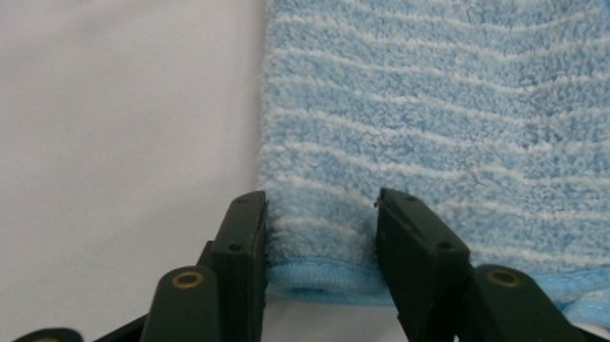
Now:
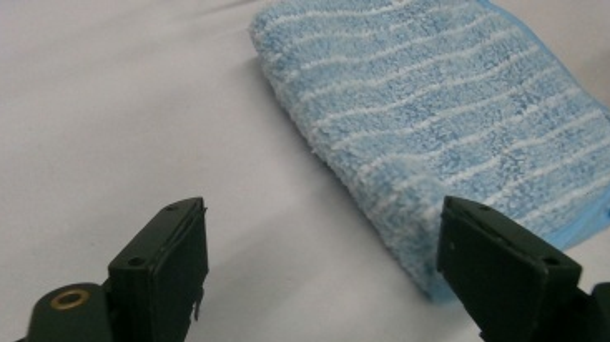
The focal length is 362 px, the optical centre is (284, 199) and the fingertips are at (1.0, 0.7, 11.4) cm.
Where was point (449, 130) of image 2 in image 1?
[421, 117]
